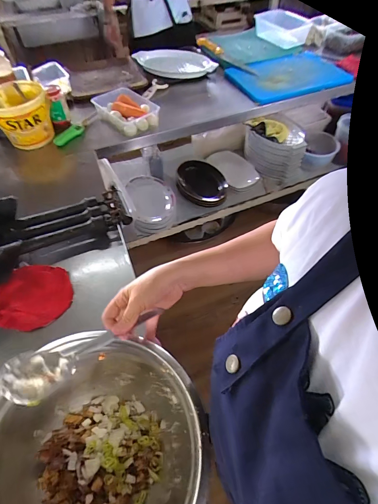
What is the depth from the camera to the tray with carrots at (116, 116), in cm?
106.2
